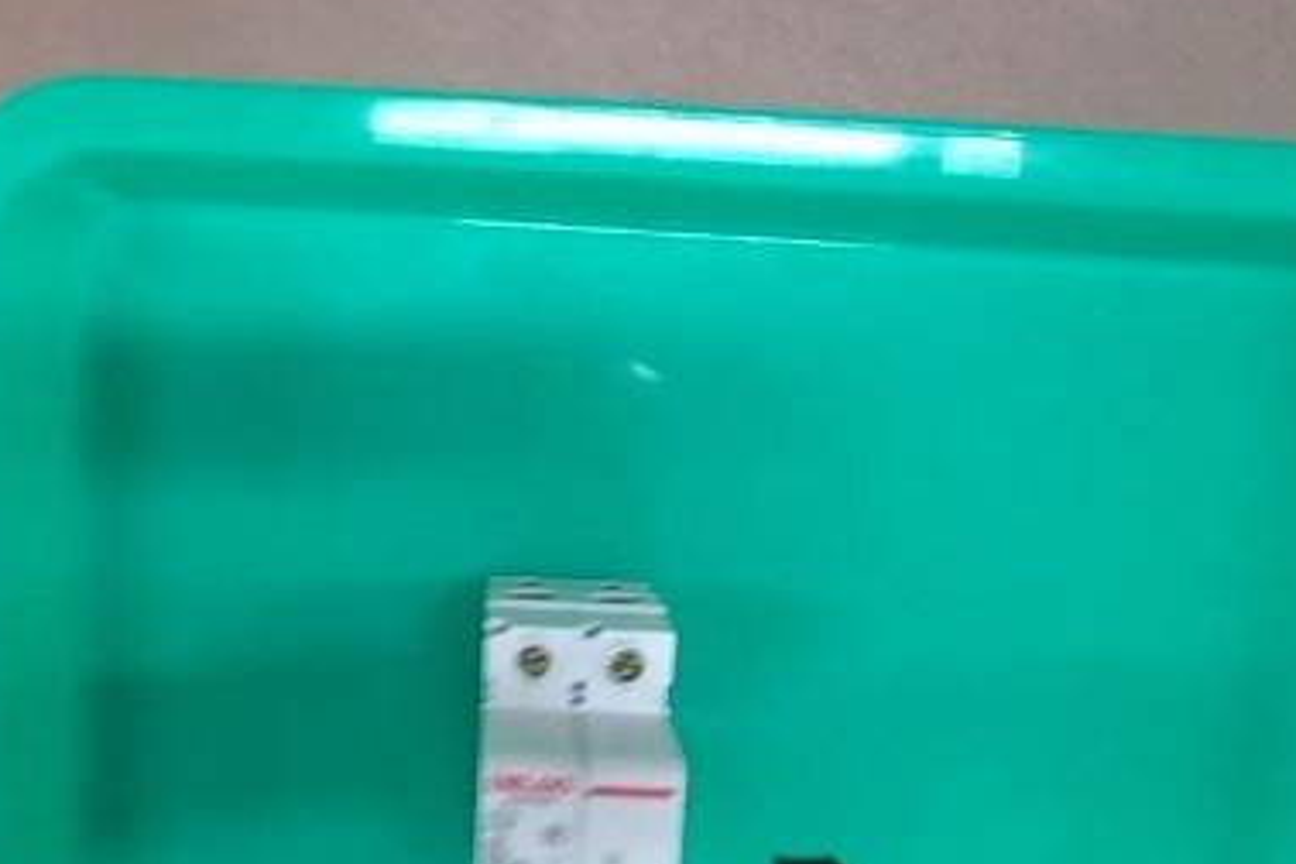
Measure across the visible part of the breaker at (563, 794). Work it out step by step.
Physical span ≈ 3.6 cm
Edge pixels: (479, 792), (685, 799)
Span in pixels = √((685 - 479)² + (799 - 792)²) = 206 px
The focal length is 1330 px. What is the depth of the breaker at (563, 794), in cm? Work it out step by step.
Depth = focal length · physical span / span in pixels = 1330 · 3.6 / 206 = 23.2 cm
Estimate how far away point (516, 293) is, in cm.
28.3
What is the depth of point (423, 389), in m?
0.287
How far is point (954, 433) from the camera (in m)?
0.285
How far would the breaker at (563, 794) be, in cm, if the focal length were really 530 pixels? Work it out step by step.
Depth = focal length · physical span / span in pixels = 530 · 3.6 / 206 = 9.3 cm
